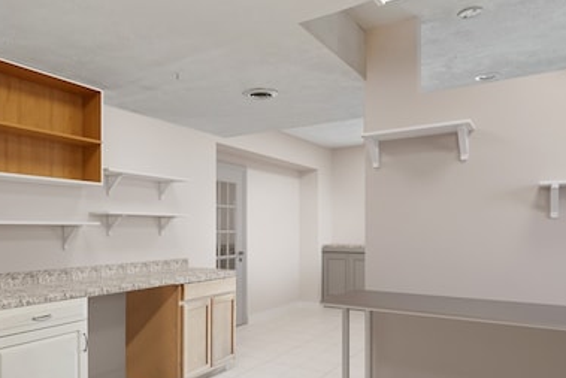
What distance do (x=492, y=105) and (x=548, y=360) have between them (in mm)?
1499

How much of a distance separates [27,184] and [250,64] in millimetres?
1683

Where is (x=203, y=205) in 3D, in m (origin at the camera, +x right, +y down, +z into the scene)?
(-0.81, 0.17, 4.45)

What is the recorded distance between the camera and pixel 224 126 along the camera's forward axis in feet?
15.0

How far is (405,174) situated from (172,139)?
2.07m

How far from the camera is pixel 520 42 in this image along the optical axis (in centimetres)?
345

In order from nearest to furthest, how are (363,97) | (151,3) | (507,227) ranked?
(151,3)
(507,227)
(363,97)

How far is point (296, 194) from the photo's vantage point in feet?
23.8

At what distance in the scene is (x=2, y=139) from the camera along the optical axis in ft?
8.75

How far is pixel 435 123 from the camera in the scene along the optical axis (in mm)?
3044

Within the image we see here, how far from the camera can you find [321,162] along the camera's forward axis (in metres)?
7.29

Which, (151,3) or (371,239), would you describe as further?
(371,239)

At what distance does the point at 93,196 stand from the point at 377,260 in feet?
7.01

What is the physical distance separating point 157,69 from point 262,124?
1627 mm

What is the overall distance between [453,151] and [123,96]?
2.50 meters

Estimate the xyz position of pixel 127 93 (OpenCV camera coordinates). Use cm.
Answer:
(-126, -77, 357)

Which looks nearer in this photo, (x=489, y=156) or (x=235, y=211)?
(x=489, y=156)

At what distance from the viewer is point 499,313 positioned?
7.96 ft

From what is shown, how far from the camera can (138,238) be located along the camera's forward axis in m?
3.66

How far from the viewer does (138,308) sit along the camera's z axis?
3.44 metres

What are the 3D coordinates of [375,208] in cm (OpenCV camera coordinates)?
(62, 15, 324)

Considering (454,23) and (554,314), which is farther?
(454,23)

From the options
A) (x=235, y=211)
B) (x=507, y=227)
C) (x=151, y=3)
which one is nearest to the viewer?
(x=151, y=3)
